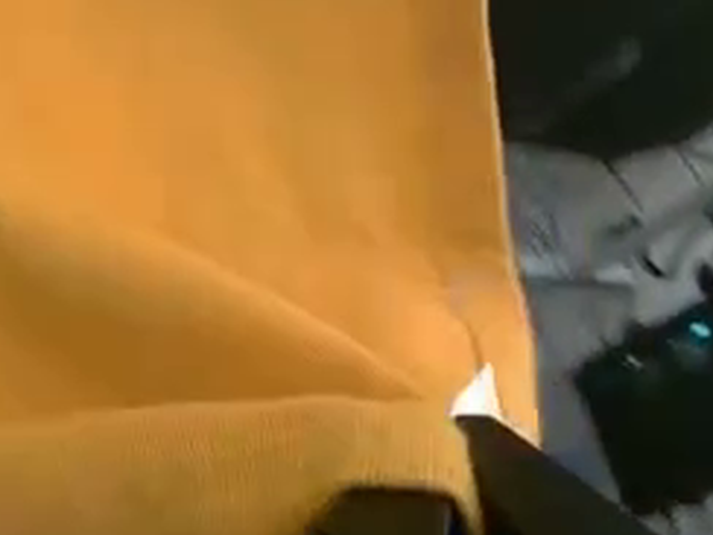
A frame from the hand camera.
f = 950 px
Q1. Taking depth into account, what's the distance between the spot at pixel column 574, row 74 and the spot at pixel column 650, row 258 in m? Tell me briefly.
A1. Looks like 0.69 m.

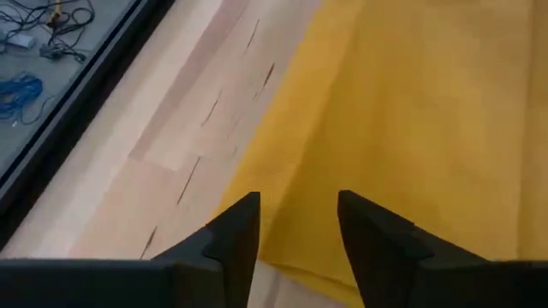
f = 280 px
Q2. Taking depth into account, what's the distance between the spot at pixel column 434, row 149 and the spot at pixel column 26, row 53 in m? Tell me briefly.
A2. Looks like 2.33 m.

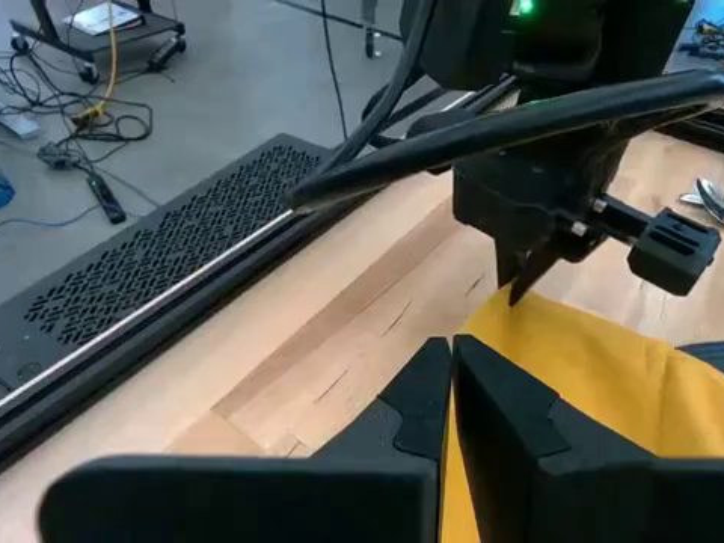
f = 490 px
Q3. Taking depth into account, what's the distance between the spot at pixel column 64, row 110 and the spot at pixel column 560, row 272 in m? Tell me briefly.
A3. Looks like 2.37 m.

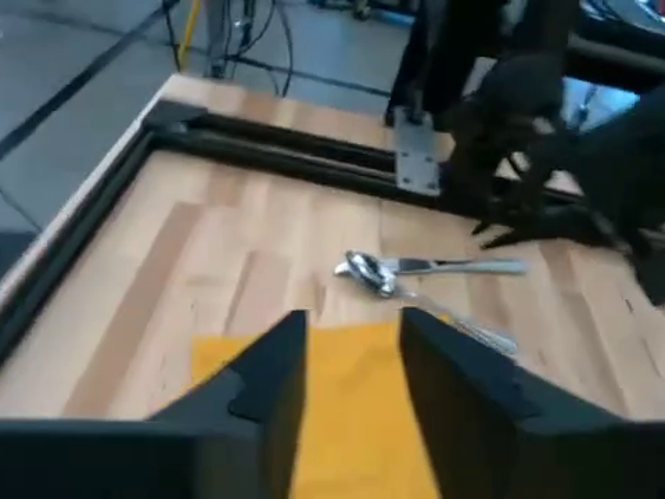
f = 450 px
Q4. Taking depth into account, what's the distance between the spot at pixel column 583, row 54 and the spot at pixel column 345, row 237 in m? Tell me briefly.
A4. Looks like 0.50 m.

